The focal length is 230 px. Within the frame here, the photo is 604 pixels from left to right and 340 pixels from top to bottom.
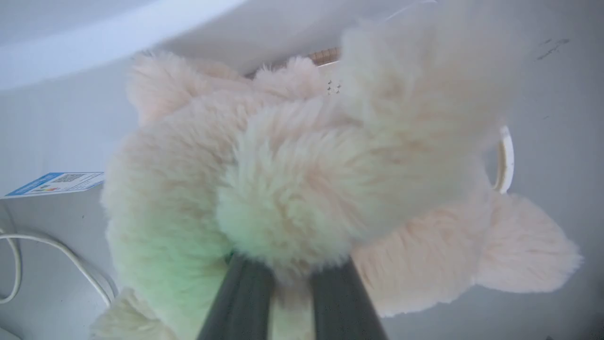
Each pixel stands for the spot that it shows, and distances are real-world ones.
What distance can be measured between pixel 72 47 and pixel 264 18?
11.8cm

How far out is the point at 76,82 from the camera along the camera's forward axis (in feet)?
0.504

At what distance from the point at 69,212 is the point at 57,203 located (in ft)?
0.093

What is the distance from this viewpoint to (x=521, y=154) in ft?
1.141

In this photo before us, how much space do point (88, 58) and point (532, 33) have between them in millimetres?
586

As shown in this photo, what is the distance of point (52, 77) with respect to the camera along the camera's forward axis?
0.465 ft

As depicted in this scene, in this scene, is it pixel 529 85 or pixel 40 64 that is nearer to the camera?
pixel 40 64

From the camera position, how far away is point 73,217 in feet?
1.250

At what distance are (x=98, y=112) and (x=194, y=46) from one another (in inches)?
4.12

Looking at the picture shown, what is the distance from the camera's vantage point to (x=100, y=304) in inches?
14.68

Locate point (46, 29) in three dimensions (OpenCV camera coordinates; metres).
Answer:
(-0.137, -0.074, 0.117)

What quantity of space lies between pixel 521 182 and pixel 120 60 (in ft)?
1.701

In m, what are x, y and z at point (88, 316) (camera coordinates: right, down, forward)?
(-0.358, 0.260, 0.375)

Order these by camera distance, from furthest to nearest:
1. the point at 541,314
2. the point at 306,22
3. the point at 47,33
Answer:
the point at 541,314 > the point at 306,22 > the point at 47,33

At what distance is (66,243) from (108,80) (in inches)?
15.33

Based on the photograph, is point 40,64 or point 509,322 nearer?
point 40,64

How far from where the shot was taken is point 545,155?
0.345m

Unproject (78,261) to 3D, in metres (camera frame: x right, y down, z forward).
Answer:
(-0.372, 0.166, 0.377)

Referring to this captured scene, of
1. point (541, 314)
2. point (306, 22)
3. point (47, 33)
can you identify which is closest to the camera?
point (47, 33)

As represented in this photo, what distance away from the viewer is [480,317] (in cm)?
33.7

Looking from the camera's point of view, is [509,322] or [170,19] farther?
[509,322]

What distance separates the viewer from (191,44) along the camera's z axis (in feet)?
0.525

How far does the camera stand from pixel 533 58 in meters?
0.354
